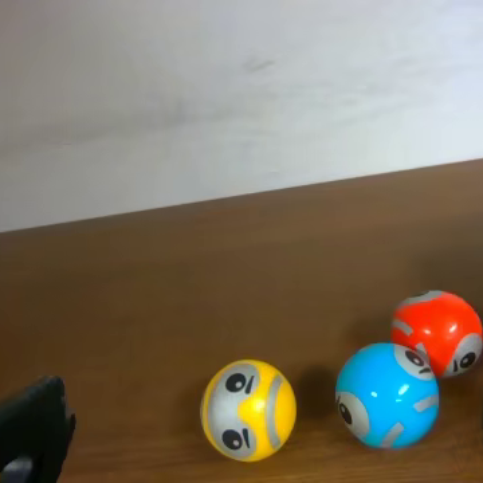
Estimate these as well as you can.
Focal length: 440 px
Prompt: In which direction, left or right, would the orange ball seen at (x=436, y=326) travel across the frame if it were taken away from the middle?
Response: Right

Prompt: Splitting the photo into two halves along a vertical line through the gripper, is the orange ball seen at (x=436, y=326) found in the left or right part?
Response: Right

Prompt: If the blue ball seen at (x=385, y=396) is the target, is a rightward correction in the camera view the wrong move?
Response: No

